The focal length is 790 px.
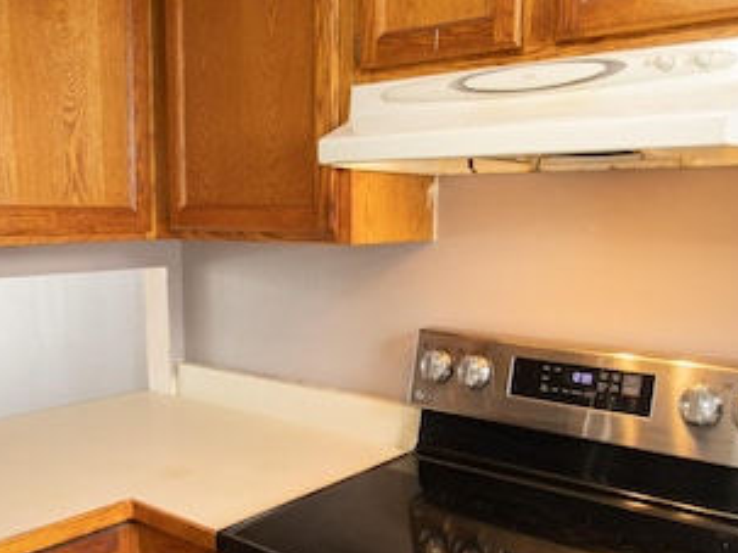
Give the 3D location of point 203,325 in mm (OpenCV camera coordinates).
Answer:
(-478, 144, 2266)

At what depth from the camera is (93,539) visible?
140 centimetres

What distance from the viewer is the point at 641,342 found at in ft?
4.80

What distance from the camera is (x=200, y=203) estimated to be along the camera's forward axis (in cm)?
180

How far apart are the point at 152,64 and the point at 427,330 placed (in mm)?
895

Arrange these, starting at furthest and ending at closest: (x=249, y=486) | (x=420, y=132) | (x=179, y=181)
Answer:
(x=179, y=181)
(x=249, y=486)
(x=420, y=132)

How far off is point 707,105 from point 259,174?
0.90 metres

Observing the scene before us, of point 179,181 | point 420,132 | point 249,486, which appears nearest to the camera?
point 420,132

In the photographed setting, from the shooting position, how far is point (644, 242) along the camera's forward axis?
146 centimetres

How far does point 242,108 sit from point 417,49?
46 cm

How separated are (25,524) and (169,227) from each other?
788 mm

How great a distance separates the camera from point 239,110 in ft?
5.58

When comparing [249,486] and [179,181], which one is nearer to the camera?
[249,486]

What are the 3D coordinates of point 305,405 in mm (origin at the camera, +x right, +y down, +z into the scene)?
(-160, 327, 1961)

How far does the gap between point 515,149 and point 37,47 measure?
3.53 ft

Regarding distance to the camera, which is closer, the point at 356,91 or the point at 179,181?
the point at 356,91

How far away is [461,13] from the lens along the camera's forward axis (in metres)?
1.36

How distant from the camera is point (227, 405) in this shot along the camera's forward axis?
7.04 ft

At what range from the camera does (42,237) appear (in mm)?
1690

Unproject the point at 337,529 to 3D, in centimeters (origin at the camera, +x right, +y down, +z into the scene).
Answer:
(-5, 43, 129)

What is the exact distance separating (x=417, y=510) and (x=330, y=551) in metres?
0.24

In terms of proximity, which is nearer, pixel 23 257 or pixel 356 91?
pixel 356 91

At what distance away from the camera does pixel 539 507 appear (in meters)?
1.40
